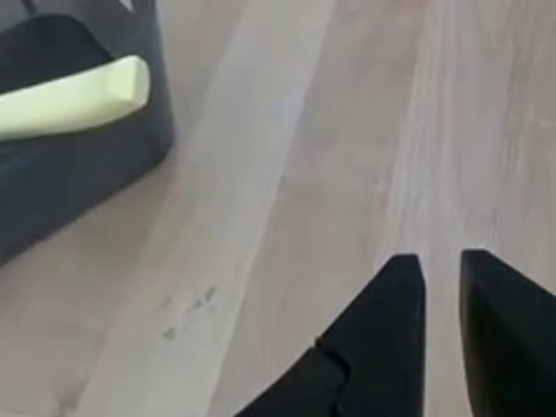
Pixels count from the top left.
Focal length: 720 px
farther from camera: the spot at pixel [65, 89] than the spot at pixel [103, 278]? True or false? False.
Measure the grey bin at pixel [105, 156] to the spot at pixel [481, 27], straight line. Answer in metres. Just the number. 0.193
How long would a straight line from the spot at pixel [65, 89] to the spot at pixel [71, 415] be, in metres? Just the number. 0.116
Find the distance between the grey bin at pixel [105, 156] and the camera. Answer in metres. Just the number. 0.296
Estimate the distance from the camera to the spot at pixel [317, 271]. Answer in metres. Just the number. 0.291
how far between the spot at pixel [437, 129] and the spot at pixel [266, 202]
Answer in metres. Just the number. 0.084
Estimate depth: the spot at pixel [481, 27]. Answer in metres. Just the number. 0.350
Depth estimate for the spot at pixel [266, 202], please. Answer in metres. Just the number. 0.310
